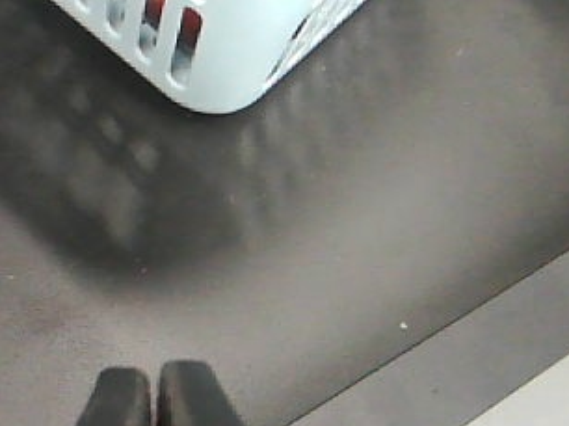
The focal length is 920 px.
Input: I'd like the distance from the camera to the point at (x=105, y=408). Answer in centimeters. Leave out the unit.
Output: 9.9
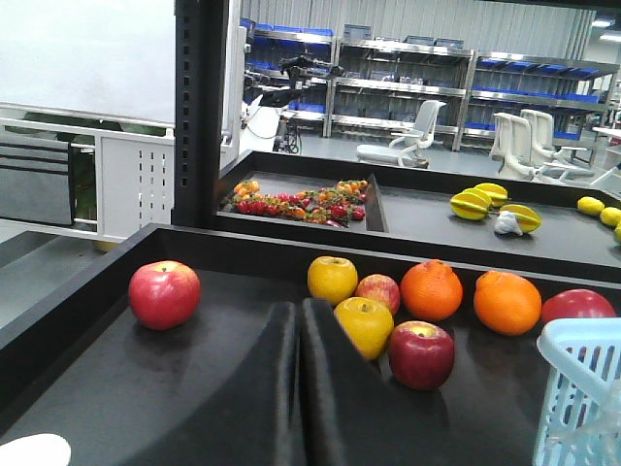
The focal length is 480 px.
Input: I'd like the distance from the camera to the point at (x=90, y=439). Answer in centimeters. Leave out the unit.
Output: 46.5
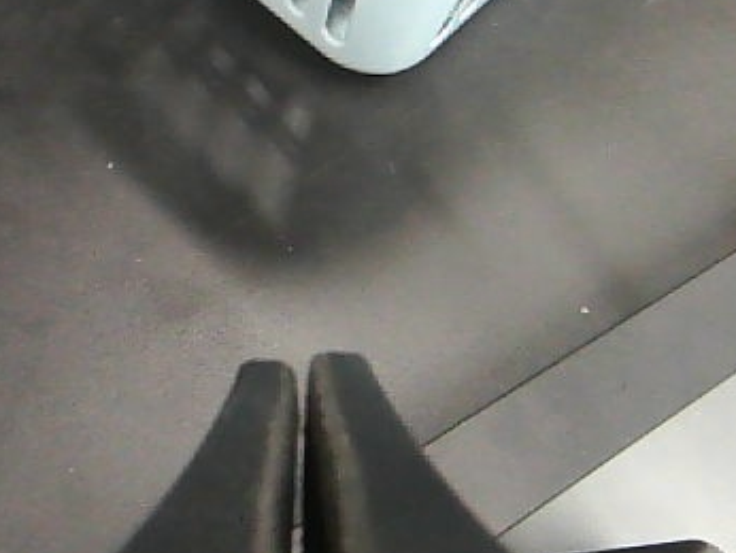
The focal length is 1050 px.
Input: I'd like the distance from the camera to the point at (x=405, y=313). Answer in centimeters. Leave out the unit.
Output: 32.5
